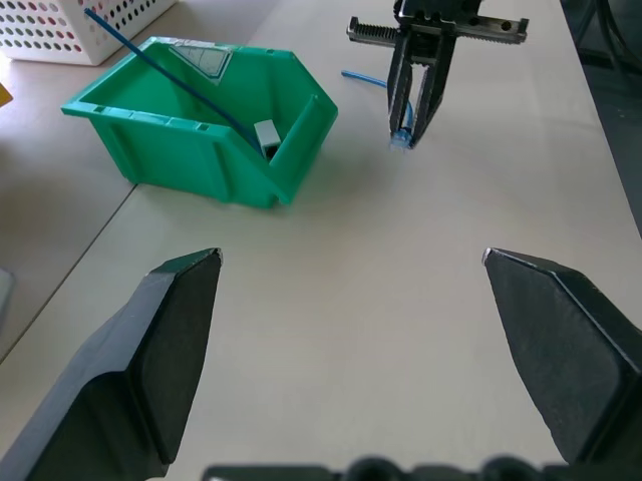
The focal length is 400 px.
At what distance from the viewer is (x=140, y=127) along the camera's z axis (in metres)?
0.277

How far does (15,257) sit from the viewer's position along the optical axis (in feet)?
0.979

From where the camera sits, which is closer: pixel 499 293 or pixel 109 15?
pixel 499 293

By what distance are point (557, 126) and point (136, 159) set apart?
361 mm

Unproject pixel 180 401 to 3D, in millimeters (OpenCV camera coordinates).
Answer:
(-27, 30, 75)

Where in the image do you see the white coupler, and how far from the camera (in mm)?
(266, 135), 335 mm

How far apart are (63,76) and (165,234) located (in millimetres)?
322

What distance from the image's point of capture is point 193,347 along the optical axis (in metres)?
0.081

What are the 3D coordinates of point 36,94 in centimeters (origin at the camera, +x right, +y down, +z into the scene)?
(-32.6, -16.9, 44.8)

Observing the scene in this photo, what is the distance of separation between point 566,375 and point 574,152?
1.053 feet

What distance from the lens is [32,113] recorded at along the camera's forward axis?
1.393 ft

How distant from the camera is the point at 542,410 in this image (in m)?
0.079

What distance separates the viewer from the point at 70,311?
0.265 meters

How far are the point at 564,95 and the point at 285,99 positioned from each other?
0.270m

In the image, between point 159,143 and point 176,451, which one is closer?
point 176,451

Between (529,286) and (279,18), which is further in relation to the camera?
(279,18)

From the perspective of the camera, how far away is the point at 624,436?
0.061 metres

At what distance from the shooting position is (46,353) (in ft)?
0.809
